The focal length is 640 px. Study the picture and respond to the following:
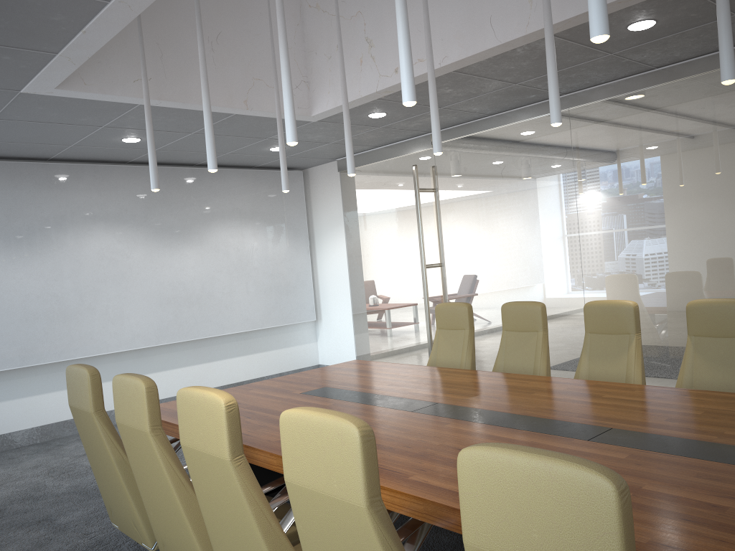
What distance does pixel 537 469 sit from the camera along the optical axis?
56.6 inches

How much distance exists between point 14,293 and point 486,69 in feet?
19.6

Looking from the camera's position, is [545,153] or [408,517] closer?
[408,517]

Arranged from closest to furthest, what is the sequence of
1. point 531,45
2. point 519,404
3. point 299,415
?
point 299,415 < point 519,404 < point 531,45

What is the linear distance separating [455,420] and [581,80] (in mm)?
4223

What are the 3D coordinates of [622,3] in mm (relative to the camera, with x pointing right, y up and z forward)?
(1755, 1873, 4377)

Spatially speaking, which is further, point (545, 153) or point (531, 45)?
point (545, 153)

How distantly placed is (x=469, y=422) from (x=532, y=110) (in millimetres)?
4708

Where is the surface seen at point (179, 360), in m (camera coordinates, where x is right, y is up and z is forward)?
(-2.71, -1.22, 9.14)

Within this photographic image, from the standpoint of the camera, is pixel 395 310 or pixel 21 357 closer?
pixel 21 357

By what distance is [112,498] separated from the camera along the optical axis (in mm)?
4000

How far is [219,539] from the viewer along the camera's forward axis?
287 cm

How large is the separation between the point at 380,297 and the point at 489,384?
4.90 metres

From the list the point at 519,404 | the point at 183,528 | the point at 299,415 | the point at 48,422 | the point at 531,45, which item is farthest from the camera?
the point at 48,422

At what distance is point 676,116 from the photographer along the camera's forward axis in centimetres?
616

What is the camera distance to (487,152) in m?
7.85

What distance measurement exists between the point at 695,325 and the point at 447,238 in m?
4.23

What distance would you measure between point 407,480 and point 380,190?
684 cm

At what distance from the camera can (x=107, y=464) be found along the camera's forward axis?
150 inches

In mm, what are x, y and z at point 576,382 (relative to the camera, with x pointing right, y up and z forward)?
(1481, -754, 4504)

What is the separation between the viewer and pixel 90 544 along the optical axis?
465 cm

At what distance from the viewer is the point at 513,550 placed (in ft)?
4.93

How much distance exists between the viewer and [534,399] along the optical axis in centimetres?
411
